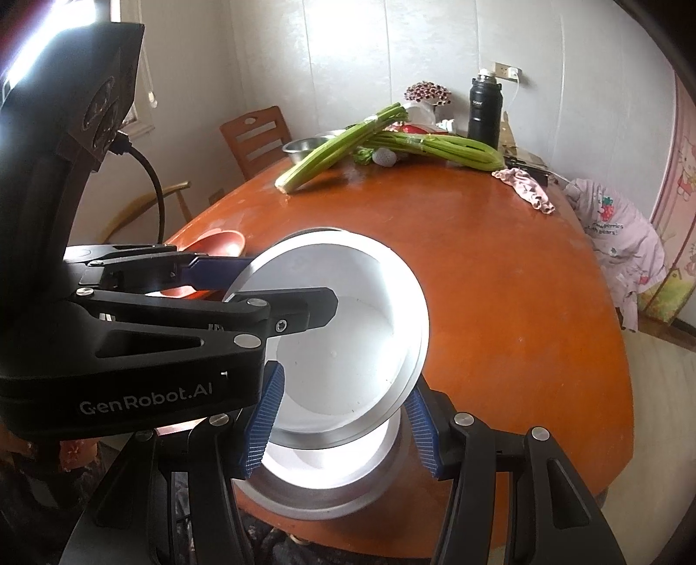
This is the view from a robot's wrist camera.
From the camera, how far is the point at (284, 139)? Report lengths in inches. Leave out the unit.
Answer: 50.3
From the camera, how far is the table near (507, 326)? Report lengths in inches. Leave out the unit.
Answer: 10.7
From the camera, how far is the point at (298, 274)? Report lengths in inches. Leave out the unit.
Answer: 6.0
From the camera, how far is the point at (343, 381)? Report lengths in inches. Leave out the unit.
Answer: 5.5
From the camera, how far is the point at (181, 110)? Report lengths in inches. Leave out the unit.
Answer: 34.5
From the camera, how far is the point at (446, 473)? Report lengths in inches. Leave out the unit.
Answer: 2.4
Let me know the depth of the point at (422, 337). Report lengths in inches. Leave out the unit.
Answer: 4.1
